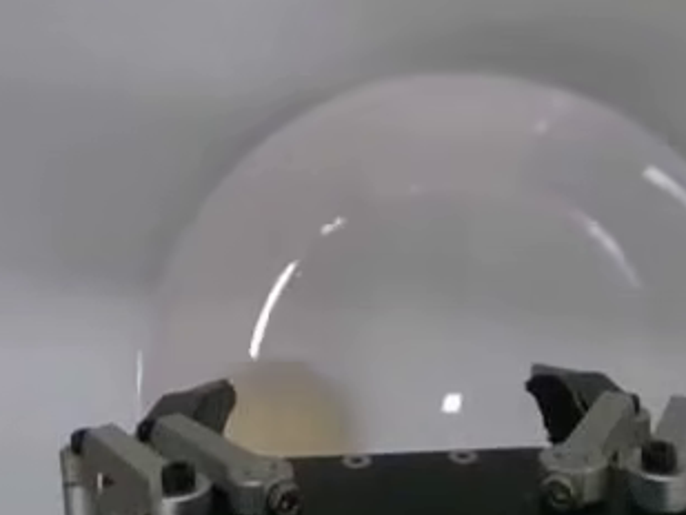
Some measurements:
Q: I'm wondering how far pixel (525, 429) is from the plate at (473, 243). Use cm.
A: 9.9 cm
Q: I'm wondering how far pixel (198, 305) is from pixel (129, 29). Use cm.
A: 14.3 cm
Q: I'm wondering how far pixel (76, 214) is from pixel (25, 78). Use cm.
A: 7.3 cm
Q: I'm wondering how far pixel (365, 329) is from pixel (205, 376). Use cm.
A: 8.3 cm
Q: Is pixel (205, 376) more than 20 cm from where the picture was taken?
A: Yes
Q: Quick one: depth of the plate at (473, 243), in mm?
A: 375 mm
